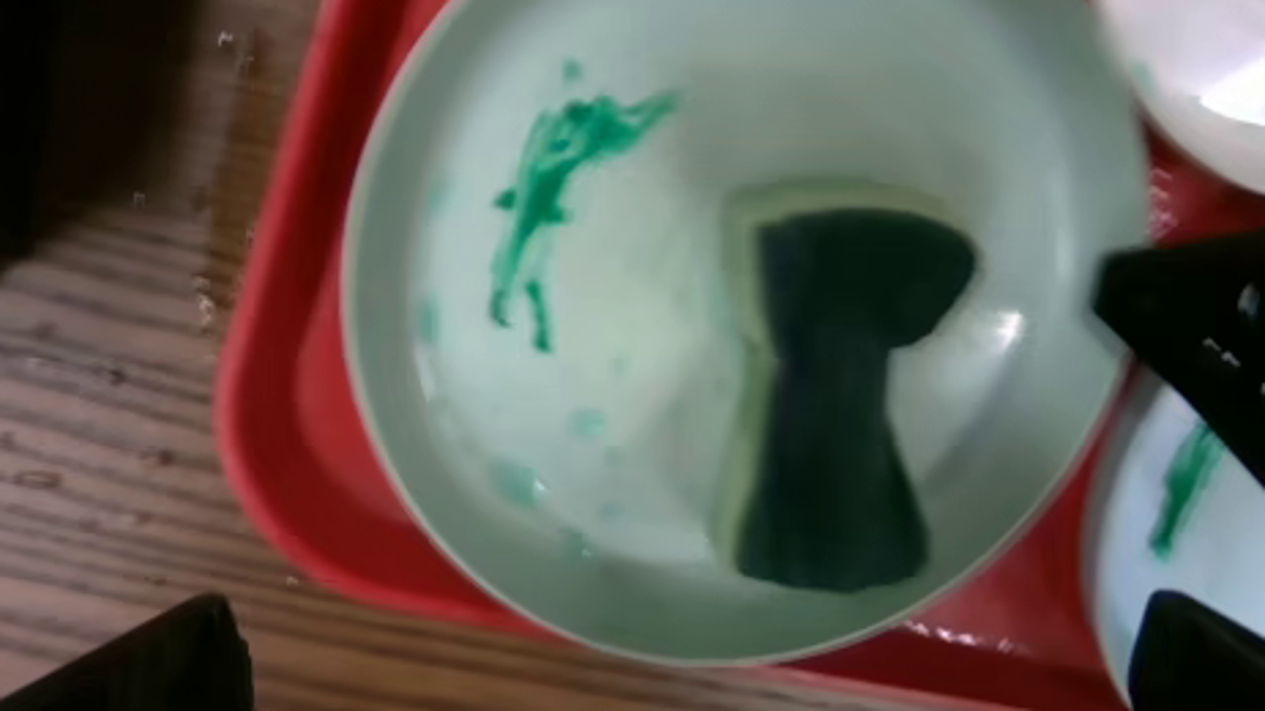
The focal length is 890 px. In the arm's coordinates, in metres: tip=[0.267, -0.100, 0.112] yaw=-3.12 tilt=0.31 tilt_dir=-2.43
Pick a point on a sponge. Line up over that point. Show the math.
Sponge: at (851, 261)
Going straight down, the gripper lands at: (562, 343)
Error right in the picture ≈ 0.057 m
Error up in the picture ≈ 0.024 m
Picture right, in the arm's axes = (cos(yaw), sin(yaw)) = (cos(-3.12), sin(-3.12)) = (-1.000, -0.022)
Picture up, in the arm's axes = (-sin(yaw), cos(yaw)) = (0.022, -1.000)
Move = error right × picture right + error up × picture up = 0.057 × (-1.000, -0.022) + 0.024 × (0.022, -1.000) = (-0.056, -0.025) m
Target = tip + move = (0.267, -0.100) + (-0.056, -0.025) = (0.211, -0.125) m
Length of the move = √((-0.056)² + (-0.025)²) = 0.061 m
Lined up before the move (within 0.02 m)? 0.061 ≥ 0.02, so no
